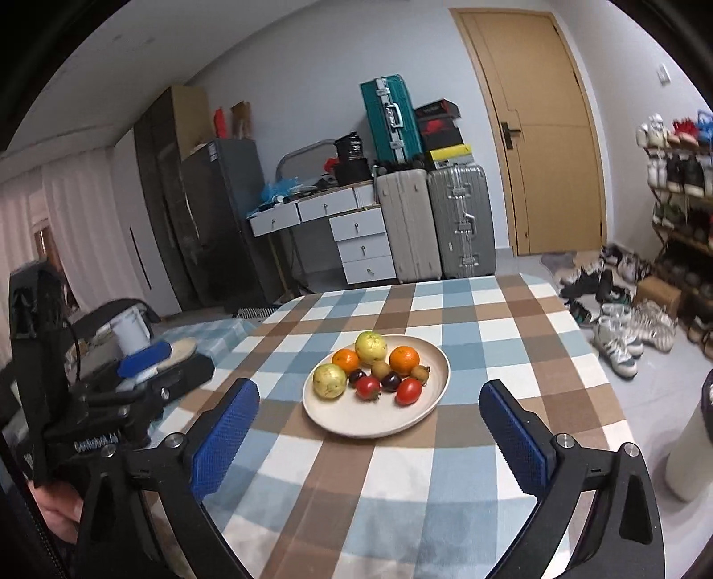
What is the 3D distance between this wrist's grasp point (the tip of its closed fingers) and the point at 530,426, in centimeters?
7.7

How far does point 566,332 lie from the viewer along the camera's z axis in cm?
37.7

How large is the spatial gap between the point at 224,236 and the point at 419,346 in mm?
2331

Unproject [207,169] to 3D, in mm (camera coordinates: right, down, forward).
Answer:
(-1412, -1206, 1863)

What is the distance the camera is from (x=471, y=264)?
167.1 centimetres

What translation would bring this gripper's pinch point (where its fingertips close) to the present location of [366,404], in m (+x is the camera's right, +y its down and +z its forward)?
(-0.004, 0.098, 0.230)

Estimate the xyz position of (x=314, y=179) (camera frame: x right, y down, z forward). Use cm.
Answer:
(-49.1, -115.8, 225.2)

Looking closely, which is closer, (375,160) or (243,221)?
(375,160)

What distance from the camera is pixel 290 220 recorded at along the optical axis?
1917 millimetres

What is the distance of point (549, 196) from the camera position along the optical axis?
200.1 cm

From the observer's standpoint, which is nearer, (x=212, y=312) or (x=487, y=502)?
(x=487, y=502)

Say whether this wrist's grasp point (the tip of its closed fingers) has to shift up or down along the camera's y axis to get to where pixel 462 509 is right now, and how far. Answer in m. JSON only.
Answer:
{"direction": "down", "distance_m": 0.155}

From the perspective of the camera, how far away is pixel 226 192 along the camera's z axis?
76.32 inches

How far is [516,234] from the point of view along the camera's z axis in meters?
2.27

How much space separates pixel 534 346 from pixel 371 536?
0.35 meters

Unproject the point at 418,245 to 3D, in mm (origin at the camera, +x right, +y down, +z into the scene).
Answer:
(316, -393, 1704)

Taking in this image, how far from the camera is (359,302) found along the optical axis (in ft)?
2.28

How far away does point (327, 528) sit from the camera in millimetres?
202

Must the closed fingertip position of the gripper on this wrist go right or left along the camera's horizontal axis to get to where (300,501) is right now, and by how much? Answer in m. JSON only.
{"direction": "left", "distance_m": 0.076}

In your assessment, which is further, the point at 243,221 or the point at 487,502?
the point at 243,221

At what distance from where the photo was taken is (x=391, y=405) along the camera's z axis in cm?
34.6

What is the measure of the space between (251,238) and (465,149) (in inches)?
73.20

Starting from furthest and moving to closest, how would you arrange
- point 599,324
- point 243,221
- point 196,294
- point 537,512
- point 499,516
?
point 196,294, point 243,221, point 599,324, point 499,516, point 537,512

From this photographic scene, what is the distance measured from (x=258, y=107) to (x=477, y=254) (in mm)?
2502

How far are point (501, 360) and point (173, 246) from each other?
3224mm

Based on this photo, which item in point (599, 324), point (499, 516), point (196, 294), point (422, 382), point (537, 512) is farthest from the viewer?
point (196, 294)

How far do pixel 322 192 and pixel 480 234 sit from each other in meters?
1.12
